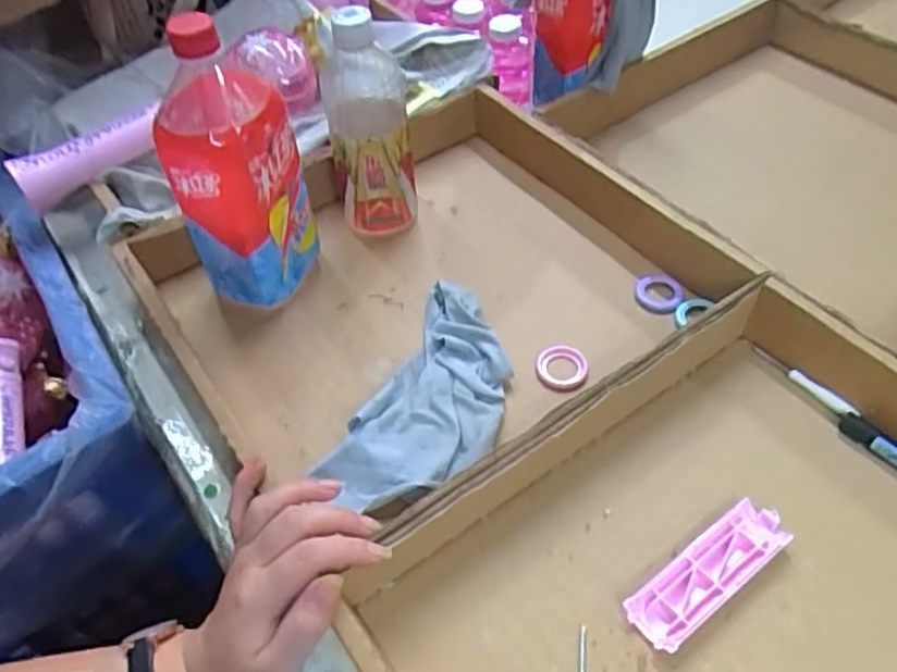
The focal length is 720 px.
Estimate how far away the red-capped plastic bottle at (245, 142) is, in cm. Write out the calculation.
Endpoints: (188, 13), (271, 309)
True size: about 22.9 cm
Size in pixels = sqrt((271 - 188)^2 + (309 - 13)^2) = 307 px
Depth = focal length * true size / size in pixels = 720 * 22.9 / 307 = 53.7 cm
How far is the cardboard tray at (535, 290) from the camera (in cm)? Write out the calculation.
Endpoints: (225, 451), (623, 186)
True size: about 37.9 cm
Size in pixels = sqrt((623 - 225)^2 + (451 - 186)^2) = 478 px
Depth = focal length * true size / size in pixels = 720 * 37.9 / 478 = 57.1 cm
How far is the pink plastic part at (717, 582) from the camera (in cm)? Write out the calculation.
Endpoints: (642, 636), (774, 510)
True size: about 10.8 cm
Size in pixels = sqrt((774 - 642)^2 + (636 - 510)^2) = 182 px
Depth = focal length * true size / size in pixels = 720 * 10.8 / 182 = 42.7 cm
